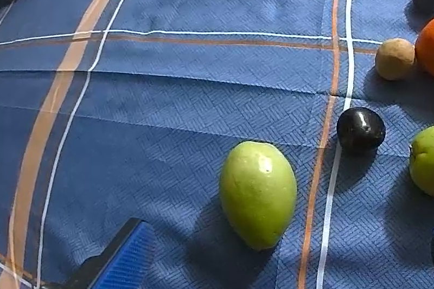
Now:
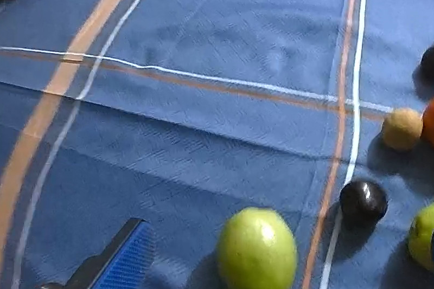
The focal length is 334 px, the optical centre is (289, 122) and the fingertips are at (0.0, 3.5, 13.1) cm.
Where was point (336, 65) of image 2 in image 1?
[328, 8]
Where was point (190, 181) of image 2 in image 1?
[195, 128]
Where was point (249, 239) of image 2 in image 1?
[246, 169]
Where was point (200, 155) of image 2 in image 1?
[203, 104]
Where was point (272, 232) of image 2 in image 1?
[269, 163]
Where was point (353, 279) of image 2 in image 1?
[356, 209]
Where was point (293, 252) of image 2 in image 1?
[291, 182]
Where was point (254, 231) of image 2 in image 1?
[250, 162]
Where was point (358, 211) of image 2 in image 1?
[356, 141]
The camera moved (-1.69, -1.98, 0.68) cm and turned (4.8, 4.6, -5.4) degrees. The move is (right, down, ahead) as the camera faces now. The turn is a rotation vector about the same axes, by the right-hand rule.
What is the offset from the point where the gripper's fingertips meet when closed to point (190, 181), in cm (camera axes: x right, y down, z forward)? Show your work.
In image 1: (195, 128)
Lens distortion: small
With the camera's turn undone = (195, 128) rotated by (-4.8, -4.6, 5.4) degrees = (163, 146)
Disparity in y = 146 - 181 = -35 px
Pixels from centre = 146 - 122 = 24 px
Depth = (focal length * move down - pixels from centre * move ahead) / disparity = (334 * (-1.98) - 24 * 0.68) / (-35) = (-661.32 - 16.32) / (-35) = -677.64 / (-35) = 19.4 cm
Right of the camera ≈ -6.0 cm
Down from the camera ≈ 3.5 cm
Offset = (right, down, depth) - fingertips = (-6.0, 3.5, 19.4) - (0.0, 3.5, 13.1) = (-6.0, 0.0, 6.3) cm
Would the fingertips close on that exact spot? no
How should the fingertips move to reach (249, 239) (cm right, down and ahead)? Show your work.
In image 1: (246, 169)
Lens distortion: too large to triangulate
Depth ≈ 13.9 cm
Right of the camera ≈ -1.7 cm
Down from the camera ≈ 5.1 cm
Offset = (right, down, depth) - fingertips = (-1.7, 5.1, 13.9) - (0.0, 3.5, 13.1) = (-1.7, 1.6, 0.8) cm
Would the fingertips close on that exact spot? no
